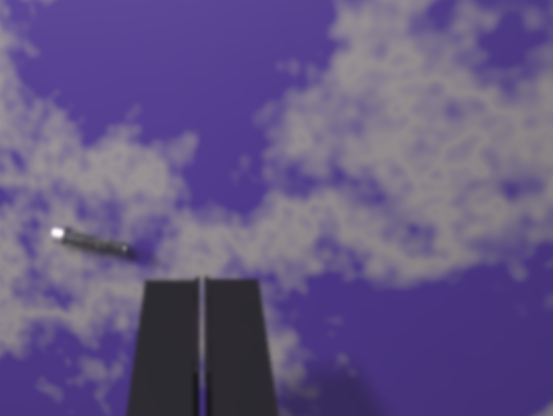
| depth at the bolt at 102,244 (inches) | 7.4 |
| camera-to-pixel 38,210 distance (inches) | 7.7 |
| distance from pixel 118,260 to the bolt at 102,244 (inches) | 0.4 |
| camera-to-pixel 412,399 distance (inches) | 7.4 |
| pixel 89,399 depth (inches) | 8.5 |
